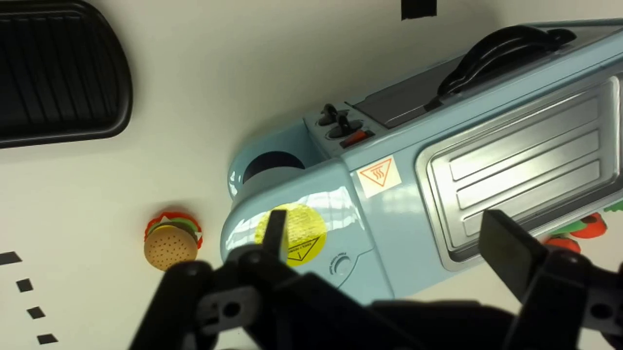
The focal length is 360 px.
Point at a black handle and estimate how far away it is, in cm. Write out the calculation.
Position in the image: (518, 42)
Endpoints: (493, 32), (507, 66)
Size in pixels = √((507 − 493)² + (66 − 32)²) = 37 px
Physical size ≈ 3.3 cm
Distance from the camera = focal length × physical size / size in pixels = 360 × 3.3 / 37 = 32.1 cm
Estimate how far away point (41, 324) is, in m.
0.534
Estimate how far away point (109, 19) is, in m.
0.412
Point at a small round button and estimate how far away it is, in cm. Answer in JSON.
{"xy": [342, 264], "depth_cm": 34.0}
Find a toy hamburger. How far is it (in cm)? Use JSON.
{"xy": [174, 239], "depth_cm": 46.3}
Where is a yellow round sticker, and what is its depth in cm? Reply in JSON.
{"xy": [305, 227], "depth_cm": 32.0}
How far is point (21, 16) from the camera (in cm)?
38.3
